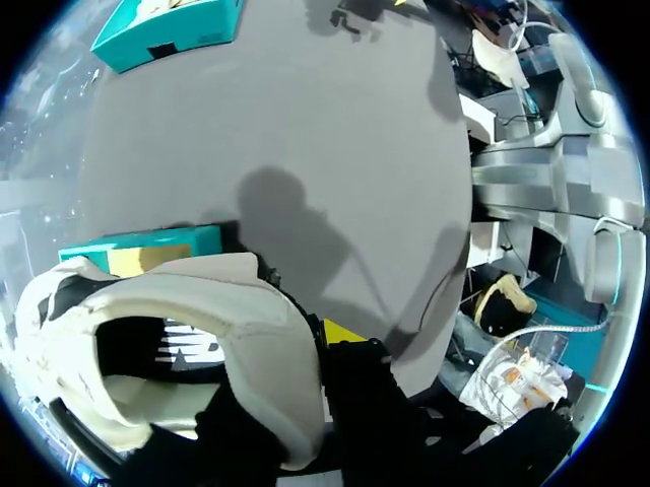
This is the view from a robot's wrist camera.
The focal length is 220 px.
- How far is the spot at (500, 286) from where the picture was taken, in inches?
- 48.3 inches
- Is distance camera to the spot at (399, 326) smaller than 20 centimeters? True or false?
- False
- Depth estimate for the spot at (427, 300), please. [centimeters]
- 49.2 centimeters
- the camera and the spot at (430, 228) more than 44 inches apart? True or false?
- False
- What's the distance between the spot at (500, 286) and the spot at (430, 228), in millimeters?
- 1470 millimeters
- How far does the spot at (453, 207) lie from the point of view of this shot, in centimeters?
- 46.1 centimeters
